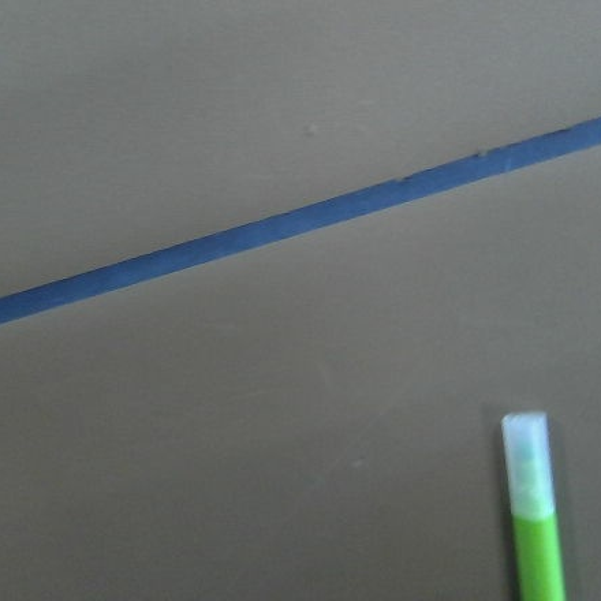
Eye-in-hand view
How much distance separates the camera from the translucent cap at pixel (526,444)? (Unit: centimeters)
25.0 cm

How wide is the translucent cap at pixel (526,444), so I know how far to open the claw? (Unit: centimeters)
1.7 cm

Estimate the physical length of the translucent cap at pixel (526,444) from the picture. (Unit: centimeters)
4.3 cm

